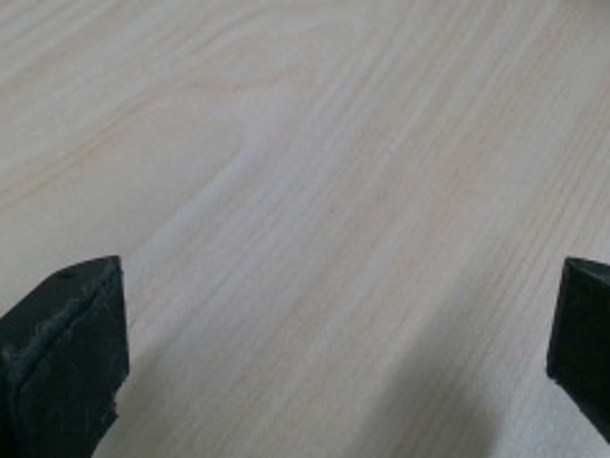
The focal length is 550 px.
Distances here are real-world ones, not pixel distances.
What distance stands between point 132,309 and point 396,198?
6.8 cm

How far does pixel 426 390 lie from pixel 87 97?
11.0 cm

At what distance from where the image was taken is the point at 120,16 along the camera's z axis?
15.8cm

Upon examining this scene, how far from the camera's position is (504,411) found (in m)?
0.114

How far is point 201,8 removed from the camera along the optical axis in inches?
6.45

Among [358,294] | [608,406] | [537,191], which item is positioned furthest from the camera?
[537,191]

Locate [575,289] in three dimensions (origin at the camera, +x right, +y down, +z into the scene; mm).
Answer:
(44, 10, 90)

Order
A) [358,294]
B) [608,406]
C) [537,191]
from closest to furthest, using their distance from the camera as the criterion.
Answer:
[608,406], [358,294], [537,191]

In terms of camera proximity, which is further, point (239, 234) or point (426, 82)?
point (426, 82)

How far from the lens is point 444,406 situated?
0.113m

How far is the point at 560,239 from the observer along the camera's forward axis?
13.7cm

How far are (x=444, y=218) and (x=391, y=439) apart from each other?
2.17 inches

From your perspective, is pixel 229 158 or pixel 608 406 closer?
pixel 608 406

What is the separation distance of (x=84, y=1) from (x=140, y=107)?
0.144ft

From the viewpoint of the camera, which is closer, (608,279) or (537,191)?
(608,279)

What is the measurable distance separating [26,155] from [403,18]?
0.377 feet

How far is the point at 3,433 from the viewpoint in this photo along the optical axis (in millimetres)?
61

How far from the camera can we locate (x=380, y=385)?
114 mm

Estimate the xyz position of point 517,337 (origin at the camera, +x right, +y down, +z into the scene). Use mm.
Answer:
(47, 24, 123)

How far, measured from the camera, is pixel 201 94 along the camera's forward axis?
147 millimetres

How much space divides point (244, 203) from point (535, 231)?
0.236 feet

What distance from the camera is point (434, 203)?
13.8 cm

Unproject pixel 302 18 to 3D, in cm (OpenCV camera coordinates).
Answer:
(-0.1, -6.2, 16.6)
